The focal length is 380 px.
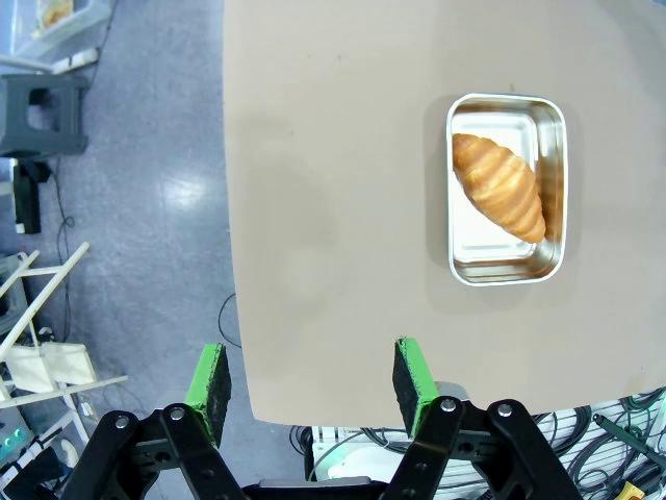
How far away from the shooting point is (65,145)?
1192 mm

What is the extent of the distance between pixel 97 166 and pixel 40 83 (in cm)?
45.0

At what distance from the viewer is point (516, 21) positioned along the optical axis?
1.063 ft

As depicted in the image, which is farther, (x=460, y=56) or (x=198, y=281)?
(x=198, y=281)

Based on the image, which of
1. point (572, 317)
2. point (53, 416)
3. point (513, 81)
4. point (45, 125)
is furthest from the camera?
point (53, 416)

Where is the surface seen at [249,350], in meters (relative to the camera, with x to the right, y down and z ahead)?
(-0.095, 0.117, 0.460)

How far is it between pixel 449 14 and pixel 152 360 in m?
1.718

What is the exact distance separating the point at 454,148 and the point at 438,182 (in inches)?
1.73

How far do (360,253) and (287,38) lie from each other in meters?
0.251

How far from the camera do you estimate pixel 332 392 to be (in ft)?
1.519

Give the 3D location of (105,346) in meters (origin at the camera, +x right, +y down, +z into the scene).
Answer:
(-1.065, 0.431, 1.588)

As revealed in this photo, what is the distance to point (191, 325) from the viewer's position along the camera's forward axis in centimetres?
149.5

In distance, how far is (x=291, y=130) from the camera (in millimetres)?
385

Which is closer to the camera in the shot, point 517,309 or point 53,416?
point 517,309

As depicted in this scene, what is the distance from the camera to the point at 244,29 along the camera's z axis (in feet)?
1.181

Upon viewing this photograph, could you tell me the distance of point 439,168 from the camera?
38.0 centimetres

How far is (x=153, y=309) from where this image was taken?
1.499 metres

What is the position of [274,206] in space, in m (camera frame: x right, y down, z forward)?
(-0.056, -0.056, 0.409)

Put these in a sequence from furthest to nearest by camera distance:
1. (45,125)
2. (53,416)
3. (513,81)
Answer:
(53,416), (45,125), (513,81)

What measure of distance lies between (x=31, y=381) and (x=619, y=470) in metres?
2.295

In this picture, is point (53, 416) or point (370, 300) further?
point (53, 416)

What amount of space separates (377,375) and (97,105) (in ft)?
5.035

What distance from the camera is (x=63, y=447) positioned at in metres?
1.825
